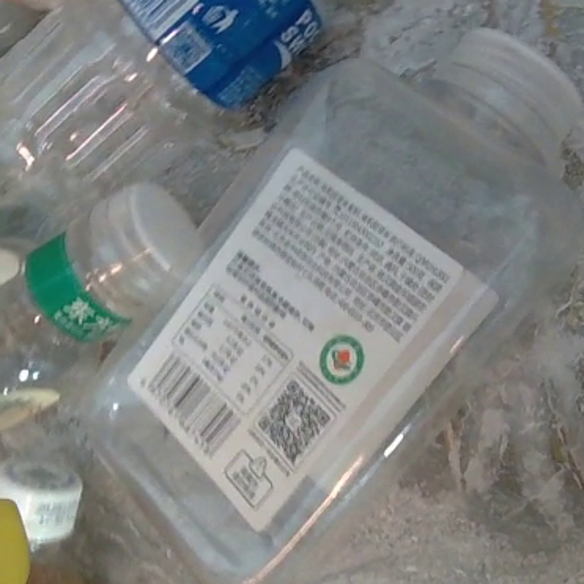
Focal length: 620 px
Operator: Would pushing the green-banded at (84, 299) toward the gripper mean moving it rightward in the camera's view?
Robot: yes
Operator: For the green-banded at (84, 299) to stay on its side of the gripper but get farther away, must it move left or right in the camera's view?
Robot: left
